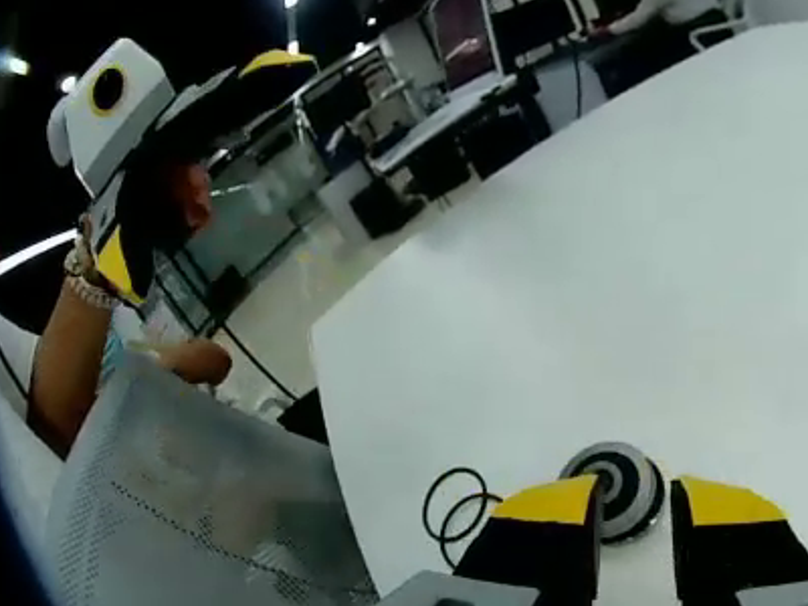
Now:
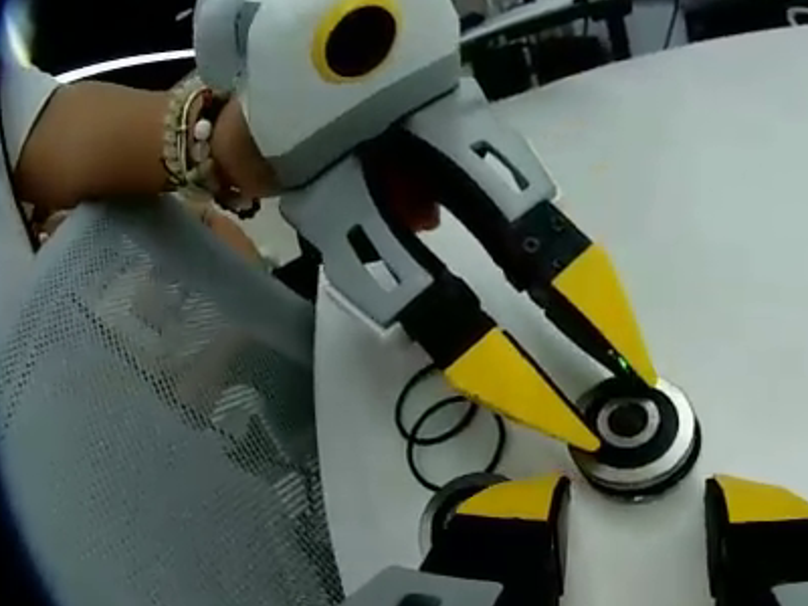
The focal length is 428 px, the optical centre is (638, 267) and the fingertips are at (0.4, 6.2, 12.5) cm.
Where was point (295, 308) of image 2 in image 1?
[311, 452]
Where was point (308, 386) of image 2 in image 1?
[341, 518]
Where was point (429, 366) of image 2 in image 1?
[444, 474]
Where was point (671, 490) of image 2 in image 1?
[644, 531]
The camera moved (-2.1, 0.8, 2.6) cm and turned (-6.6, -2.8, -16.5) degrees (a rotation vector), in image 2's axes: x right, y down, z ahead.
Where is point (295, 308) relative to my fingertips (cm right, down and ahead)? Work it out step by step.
Match in image 1: (311, 452)
Lens distortion: too large to triangulate
Estimated depth ~ 22.9 cm
Right of the camera ~ -24.1 cm
Down from the camera ~ 2.8 cm
Offset = (right, down, depth) - fingertips = (-24.1, 2.8, 22.9) - (0.4, 6.2, 12.5) = (-24.5, -3.4, 10.4) cm
Would closing now pinch that exact spot? no
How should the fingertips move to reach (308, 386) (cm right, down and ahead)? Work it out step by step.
Match in image 1: (341, 518)
Lens distortion: too large to triangulate
Estimated depth ~ 20.6 cm
Right of the camera ~ -21.2 cm
Down from the camera ~ 7.6 cm
Offset = (right, down, depth) - fingertips = (-21.2, 7.6, 20.6) - (0.4, 6.2, 12.5) = (-21.6, 1.4, 8.1) cm
Would closing now pinch that exact spot? no
